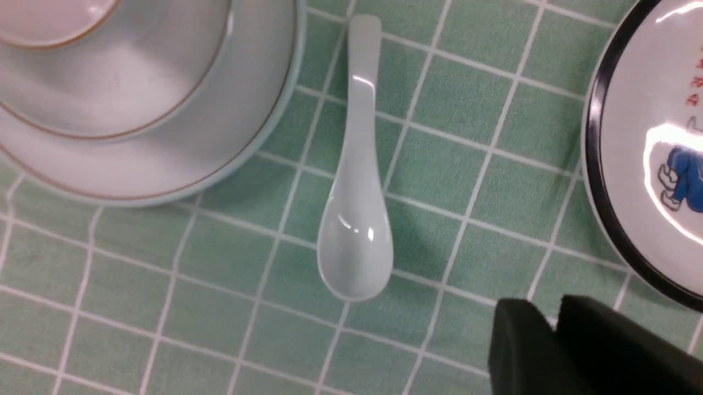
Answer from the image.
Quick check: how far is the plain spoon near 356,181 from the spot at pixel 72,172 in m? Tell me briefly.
It comes to 0.147 m.
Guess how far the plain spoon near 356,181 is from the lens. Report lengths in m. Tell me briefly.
The plain spoon near 356,181 sits about 0.266 m away.
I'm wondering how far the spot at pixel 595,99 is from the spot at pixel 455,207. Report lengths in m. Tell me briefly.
That's roughly 0.088 m.
